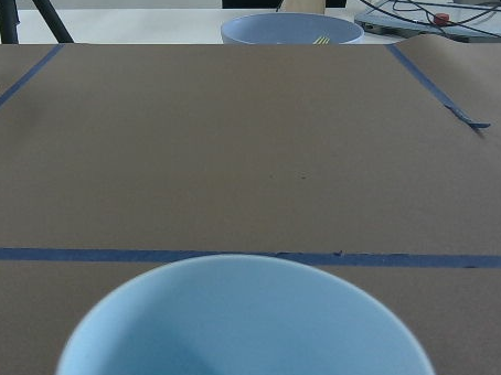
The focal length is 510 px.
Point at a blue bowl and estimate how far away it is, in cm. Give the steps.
Pixel: (268, 28)
Edges: (221, 28), (361, 28)
Size in pixels = 361 - 221 = 140 px
Real size ≈ 19.4 cm
Distance = focal length × real size / size in pixels = 510 × 19.4 / 140 = 70.7 cm
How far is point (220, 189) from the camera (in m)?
0.331
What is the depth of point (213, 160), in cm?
36.4
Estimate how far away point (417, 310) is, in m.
0.235
